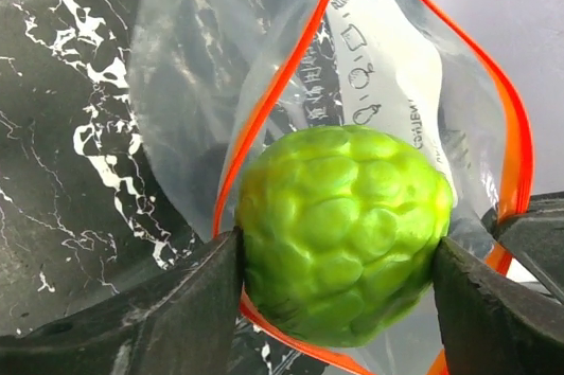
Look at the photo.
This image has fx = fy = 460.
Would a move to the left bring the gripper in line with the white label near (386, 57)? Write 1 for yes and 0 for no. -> 0
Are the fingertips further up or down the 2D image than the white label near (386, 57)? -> down
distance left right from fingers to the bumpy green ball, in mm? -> right by 2mm
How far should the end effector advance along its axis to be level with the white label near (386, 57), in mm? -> around 48mm
